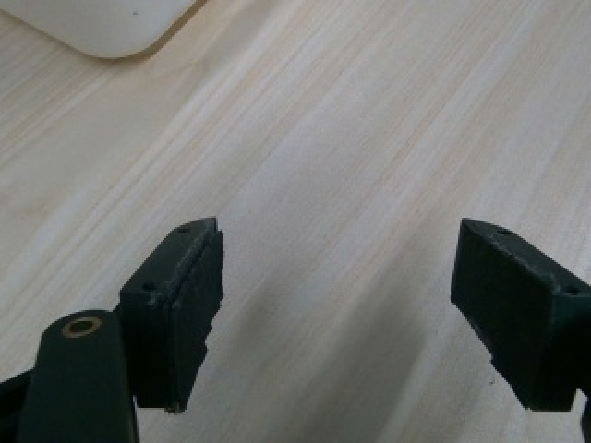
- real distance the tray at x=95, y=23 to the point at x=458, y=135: 13.9 cm
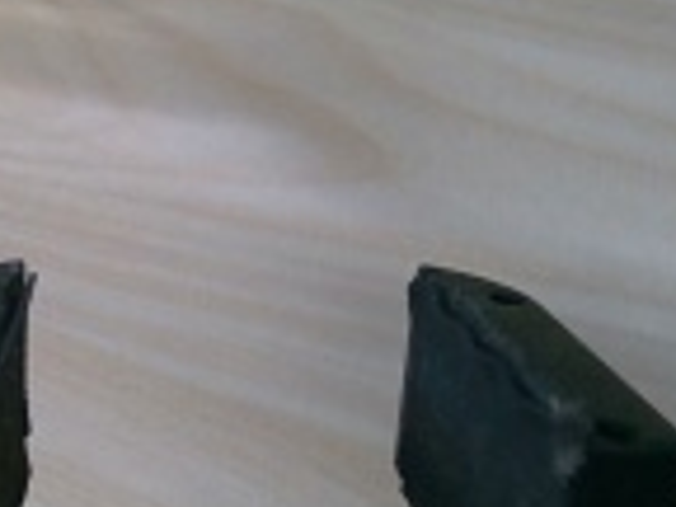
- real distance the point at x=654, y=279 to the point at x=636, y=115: 2.9 cm
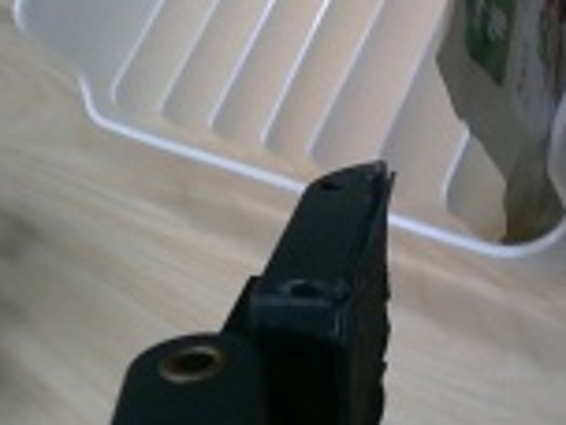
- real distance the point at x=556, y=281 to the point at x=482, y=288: 2.7 cm
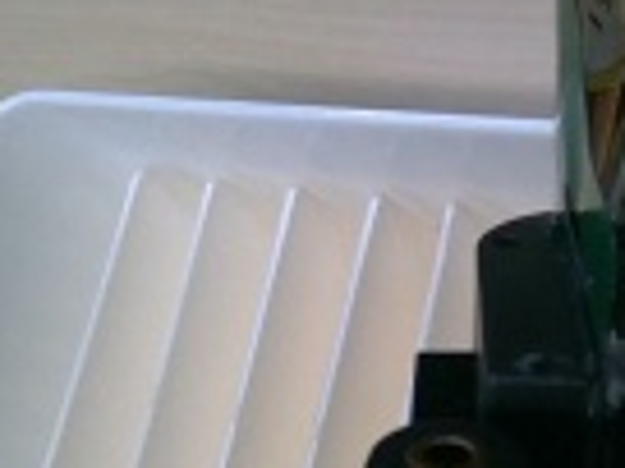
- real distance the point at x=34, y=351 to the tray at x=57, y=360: 0.7 cm
